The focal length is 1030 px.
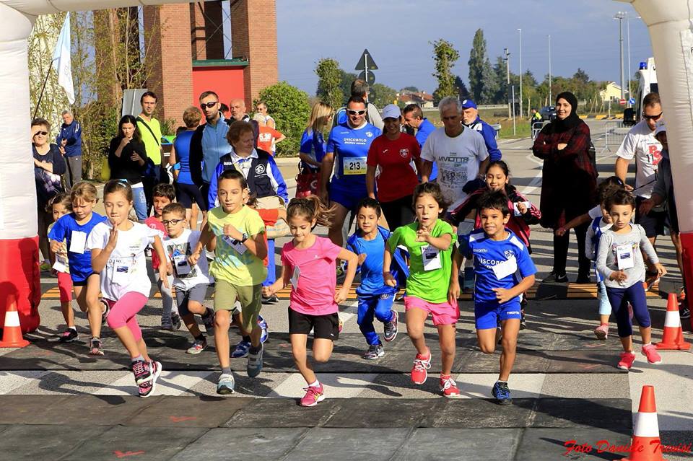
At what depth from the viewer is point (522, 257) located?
704 centimetres

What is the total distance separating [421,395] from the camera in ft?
23.6

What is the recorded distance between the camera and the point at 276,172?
9883mm

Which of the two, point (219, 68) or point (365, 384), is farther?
point (219, 68)

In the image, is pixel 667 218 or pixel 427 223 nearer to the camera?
pixel 427 223

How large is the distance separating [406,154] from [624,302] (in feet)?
12.6

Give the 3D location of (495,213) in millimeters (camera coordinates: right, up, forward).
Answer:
(1016, 113, 7020)

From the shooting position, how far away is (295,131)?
37750mm

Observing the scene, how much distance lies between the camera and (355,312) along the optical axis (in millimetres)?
10391

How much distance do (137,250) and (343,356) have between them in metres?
1.94

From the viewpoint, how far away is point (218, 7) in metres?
41.1

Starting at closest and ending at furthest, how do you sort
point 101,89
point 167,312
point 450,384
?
point 450,384, point 167,312, point 101,89

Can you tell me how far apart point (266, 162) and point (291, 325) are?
2.95 m

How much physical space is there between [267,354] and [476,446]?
3.07 metres

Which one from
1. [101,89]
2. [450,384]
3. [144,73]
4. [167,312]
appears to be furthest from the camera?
[144,73]

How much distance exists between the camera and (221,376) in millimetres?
7379

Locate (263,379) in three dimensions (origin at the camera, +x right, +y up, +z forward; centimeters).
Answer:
(-62, -113, 779)

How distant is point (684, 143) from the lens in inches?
320

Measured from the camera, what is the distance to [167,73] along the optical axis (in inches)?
1425

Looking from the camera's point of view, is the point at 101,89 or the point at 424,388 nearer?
the point at 424,388

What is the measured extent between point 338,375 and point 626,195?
2568 millimetres

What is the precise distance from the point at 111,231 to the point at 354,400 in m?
2.25

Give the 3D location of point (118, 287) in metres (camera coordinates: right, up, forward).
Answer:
(-1.69, -0.42, 7.66)
